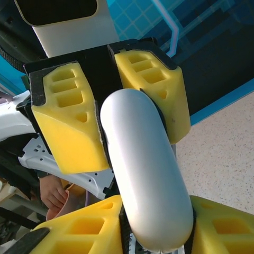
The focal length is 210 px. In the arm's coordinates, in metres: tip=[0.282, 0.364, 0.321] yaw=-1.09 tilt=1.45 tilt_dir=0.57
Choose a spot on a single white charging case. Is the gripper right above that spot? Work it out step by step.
Single white charging case: at (142, 174)
Spot straight below the gripper: (156, 206)
Error right in the image ≈ 0.016 m, ignoring height (the point only appears left of the landing spot because of the viewpoint)
Error up in the image ≈ -0.011 m, ignoring height (the point only appears above the landing spot because of the viewpoint)
Image right, in the arm's axes = (cos(yaw), sin(yaw)) = (cos(-1.09), sin(-1.09)) = (0.462, -0.887)
Image up, in the arm's axes = (-sin(yaw), cos(yaw)) = (0.887, 0.462)
Move = error right × image right + error up × image up = 0.016 × (0.462, -0.887) + (-0.011) × (0.887, 0.462) = (-0.002, -0.019) m
Goal = tip + move = (0.282, 0.364) + (-0.002, -0.019) = (0.280, 0.345) m
Distance to move = √((-0.002)² + (-0.019)²) = 0.019 m
Lined up (within 0.02 m)? 0.019 < 0.02, so yes
